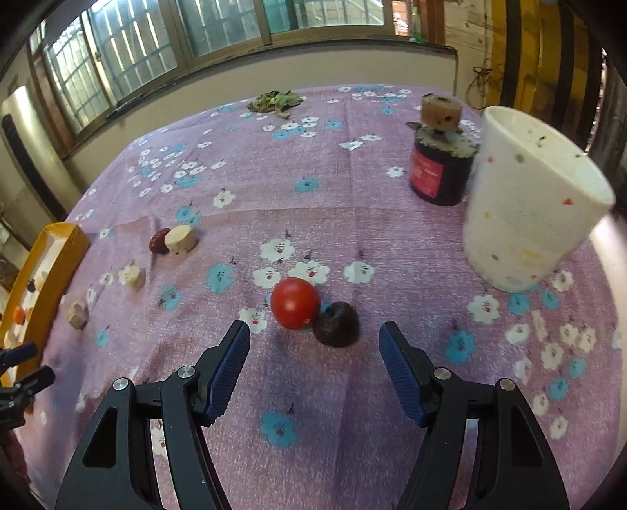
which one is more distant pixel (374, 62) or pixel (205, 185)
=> pixel (374, 62)
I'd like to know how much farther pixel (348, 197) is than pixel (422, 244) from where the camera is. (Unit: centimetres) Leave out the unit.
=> 4.1
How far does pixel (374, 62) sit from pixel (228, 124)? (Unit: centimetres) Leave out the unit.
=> 87.9
